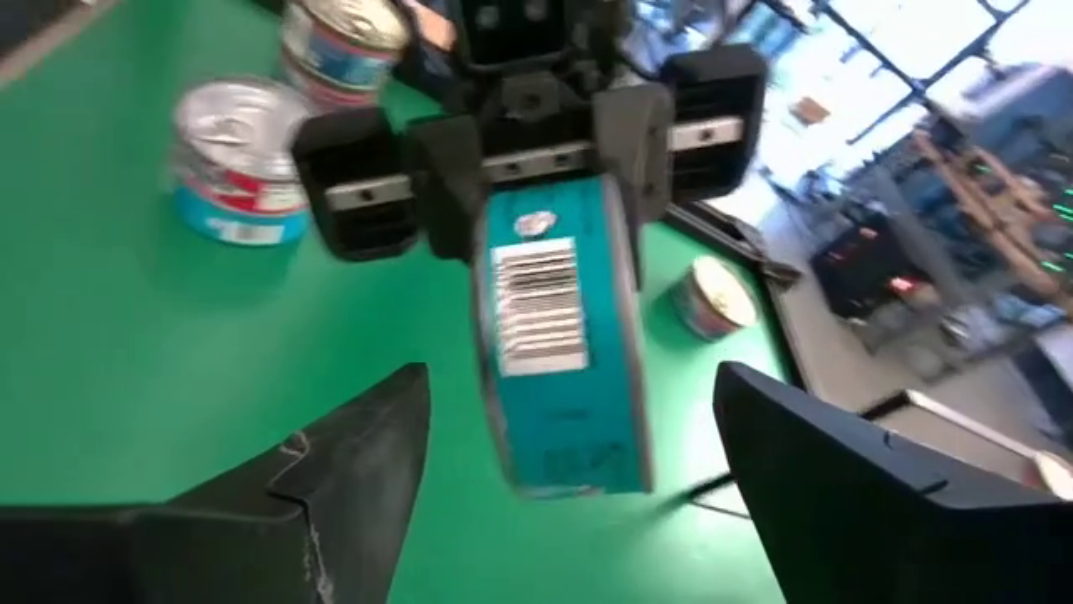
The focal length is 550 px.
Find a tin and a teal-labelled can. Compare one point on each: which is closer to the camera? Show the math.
Tin: at (240, 114), depth ≈ 30.8 cm
Teal-labelled can: at (554, 267), depth ≈ 11.4 cm
Comparison: 11.4 < 30.8
Answer: teal-labelled can
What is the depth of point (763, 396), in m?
0.088
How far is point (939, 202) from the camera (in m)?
3.253
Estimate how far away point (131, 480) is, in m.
0.240
